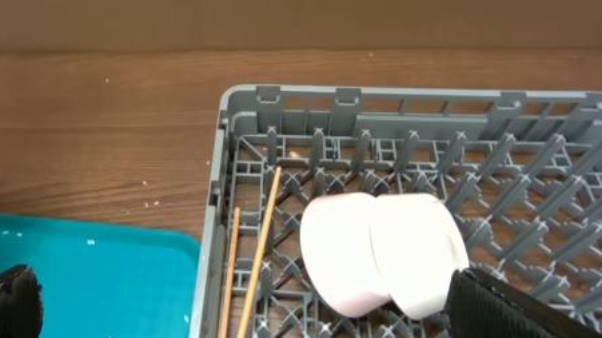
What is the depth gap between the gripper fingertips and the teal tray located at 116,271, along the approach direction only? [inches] 12.2
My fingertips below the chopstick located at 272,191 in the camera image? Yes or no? yes
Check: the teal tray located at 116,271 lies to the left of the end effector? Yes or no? yes
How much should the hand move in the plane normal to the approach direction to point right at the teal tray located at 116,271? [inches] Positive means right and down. -5.8, 11.0
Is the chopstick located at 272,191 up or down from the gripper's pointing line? down
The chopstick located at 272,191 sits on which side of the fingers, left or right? right
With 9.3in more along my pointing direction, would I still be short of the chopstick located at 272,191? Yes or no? yes
